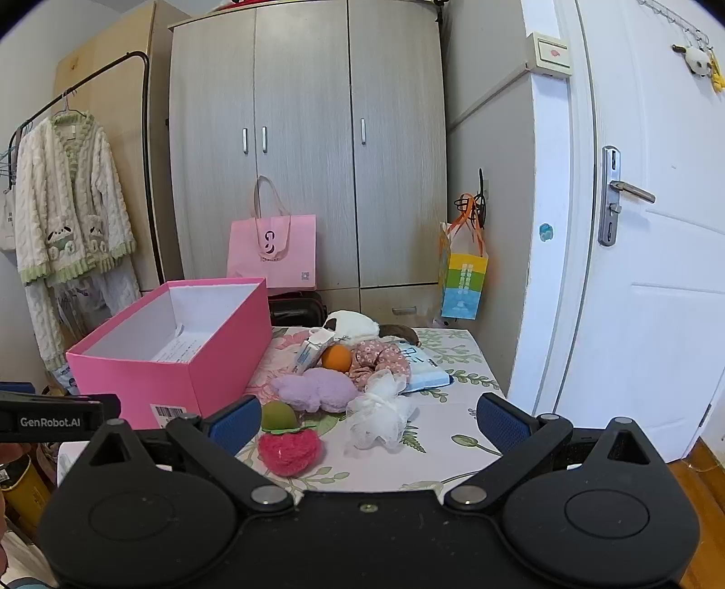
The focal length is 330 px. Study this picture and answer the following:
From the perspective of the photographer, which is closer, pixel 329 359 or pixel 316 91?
pixel 329 359

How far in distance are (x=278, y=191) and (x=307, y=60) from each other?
518mm

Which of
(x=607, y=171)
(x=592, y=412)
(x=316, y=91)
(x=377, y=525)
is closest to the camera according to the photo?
(x=377, y=525)

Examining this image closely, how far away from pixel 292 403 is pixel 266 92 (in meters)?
1.133

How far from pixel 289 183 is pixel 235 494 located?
121.1cm

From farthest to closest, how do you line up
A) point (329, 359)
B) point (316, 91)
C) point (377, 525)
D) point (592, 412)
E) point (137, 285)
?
point (137, 285) > point (316, 91) > point (592, 412) > point (329, 359) > point (377, 525)

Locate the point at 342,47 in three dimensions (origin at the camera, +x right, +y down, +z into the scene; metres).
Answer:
(-0.091, -0.992, 0.929)

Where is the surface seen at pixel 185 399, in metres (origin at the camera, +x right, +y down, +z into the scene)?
(-0.183, 0.079, 0.299)

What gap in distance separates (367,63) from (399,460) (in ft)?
4.101

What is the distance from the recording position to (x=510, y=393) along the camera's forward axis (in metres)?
0.756

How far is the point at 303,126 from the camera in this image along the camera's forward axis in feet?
3.415

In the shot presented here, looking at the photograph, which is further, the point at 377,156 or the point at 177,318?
the point at 377,156

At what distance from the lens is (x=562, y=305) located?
655 millimetres

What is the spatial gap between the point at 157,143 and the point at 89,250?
1.739 ft

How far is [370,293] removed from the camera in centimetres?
131.2

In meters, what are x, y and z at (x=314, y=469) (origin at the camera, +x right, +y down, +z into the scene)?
(-0.052, 0.146, 0.305)

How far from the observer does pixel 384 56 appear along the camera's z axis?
0.958 m

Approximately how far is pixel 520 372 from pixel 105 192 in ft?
5.089

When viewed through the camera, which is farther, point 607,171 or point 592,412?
point 592,412

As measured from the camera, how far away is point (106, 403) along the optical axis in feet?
0.518

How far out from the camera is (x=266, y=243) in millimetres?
1091

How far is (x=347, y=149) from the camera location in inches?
43.02

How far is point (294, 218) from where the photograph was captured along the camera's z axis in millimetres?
1096
